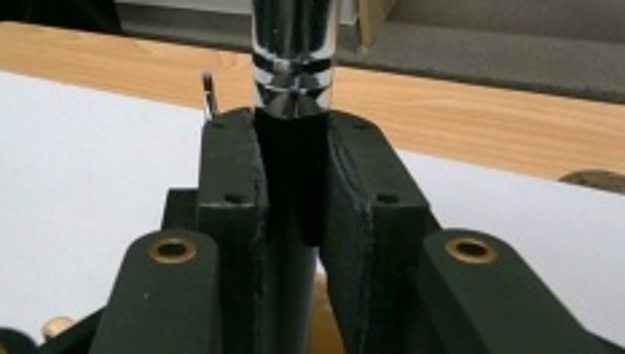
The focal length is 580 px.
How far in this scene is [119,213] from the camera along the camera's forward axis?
303 mm

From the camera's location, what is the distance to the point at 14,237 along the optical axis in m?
0.296

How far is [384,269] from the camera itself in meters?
0.080

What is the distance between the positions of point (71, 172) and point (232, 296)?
0.938ft

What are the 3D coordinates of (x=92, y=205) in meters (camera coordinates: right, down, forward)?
(-0.121, 0.016, 0.309)

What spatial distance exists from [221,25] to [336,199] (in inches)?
63.56

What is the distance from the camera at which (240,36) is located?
1564 millimetres

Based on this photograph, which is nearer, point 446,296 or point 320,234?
point 446,296

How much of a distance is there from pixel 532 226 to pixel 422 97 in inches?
5.20

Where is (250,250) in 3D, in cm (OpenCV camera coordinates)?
(-0.8, 1.0, 7.7)

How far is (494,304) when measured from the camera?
0.065 m

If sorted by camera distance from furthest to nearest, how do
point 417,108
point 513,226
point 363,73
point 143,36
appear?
point 143,36, point 363,73, point 417,108, point 513,226

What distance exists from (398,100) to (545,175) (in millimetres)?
100

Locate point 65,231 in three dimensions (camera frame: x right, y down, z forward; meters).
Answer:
(-0.130, 0.029, 0.296)

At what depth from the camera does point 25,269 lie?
0.280m

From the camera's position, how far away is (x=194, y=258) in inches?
2.74

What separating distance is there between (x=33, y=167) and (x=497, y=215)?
0.855ft

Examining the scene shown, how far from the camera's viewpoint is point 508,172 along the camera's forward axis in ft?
0.988

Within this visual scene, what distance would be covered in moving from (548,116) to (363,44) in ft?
3.945

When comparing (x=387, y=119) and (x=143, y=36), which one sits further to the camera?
(x=143, y=36)

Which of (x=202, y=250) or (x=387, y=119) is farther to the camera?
(x=387, y=119)

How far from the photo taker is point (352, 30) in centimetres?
150.0

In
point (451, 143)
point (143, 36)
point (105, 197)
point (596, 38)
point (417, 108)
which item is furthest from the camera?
point (143, 36)
